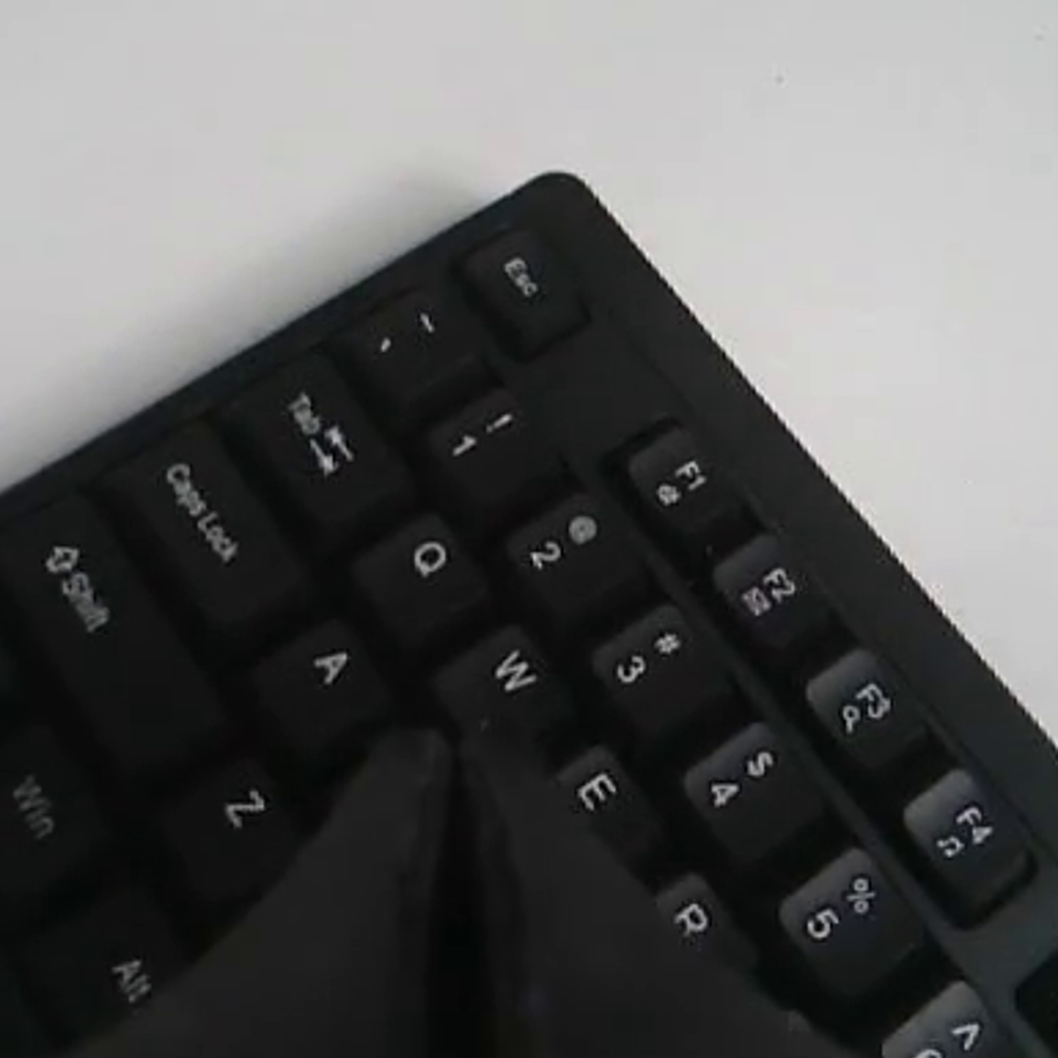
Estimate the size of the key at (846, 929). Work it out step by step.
Real span ≈ 1.4 cm
Opposite edges: (807, 963), (894, 891)
Apparent span = √((894 − 807)² + (963 − 891)²) = 113 px
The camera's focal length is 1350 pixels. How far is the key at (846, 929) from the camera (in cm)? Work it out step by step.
Depth = focal length × real span ÷ apparent span = 1350 × 1.4 ÷ 113 = 16.7 cm
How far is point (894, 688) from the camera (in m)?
0.179
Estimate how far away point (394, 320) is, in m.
0.195
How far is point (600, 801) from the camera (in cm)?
17.2
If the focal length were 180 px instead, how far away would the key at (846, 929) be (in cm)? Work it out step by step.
Depth = focal length × real span ÷ apparent span = 180 × 1.4 ÷ 113 = 2.2 cm
